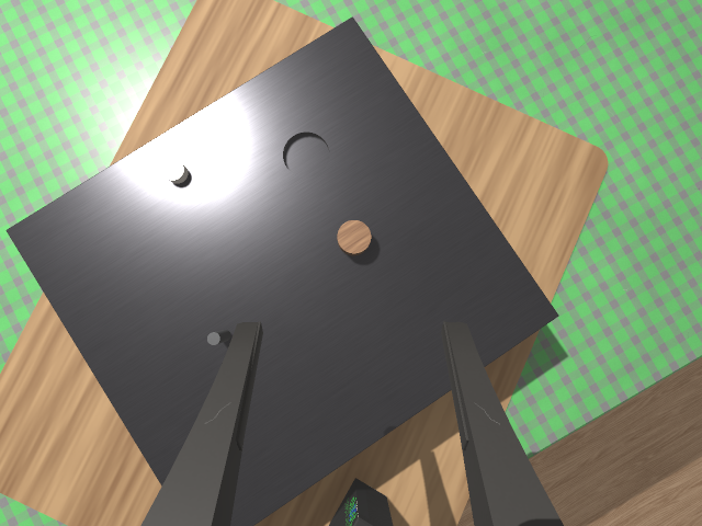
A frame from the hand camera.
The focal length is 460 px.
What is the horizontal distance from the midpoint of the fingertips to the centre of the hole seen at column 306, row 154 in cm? 8.8 centimetres
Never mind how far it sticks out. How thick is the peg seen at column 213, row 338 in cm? 0.6 centimetres
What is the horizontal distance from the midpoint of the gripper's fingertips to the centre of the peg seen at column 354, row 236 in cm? 4.0 centimetres
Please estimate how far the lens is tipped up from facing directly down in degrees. 5 degrees
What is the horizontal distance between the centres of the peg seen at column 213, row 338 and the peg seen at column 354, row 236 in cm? 8.2 centimetres
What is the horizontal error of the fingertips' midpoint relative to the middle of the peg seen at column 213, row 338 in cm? 6.4 centimetres
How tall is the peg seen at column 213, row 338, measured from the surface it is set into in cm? 2.1 centimetres
